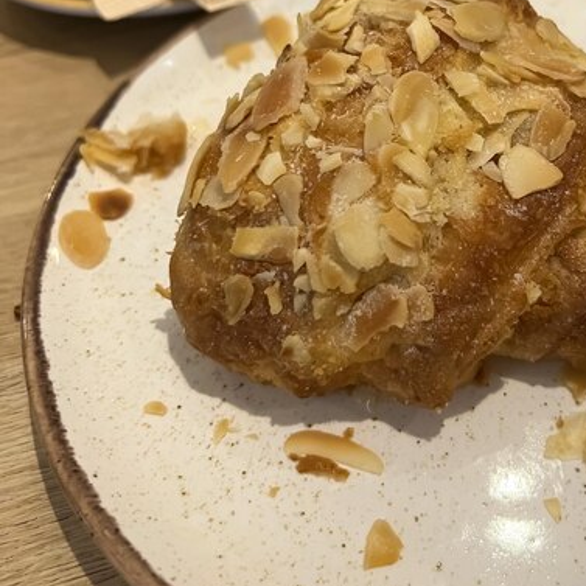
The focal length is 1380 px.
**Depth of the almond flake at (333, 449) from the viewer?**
About 12.0 inches.

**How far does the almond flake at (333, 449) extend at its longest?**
About 0.9 inches.

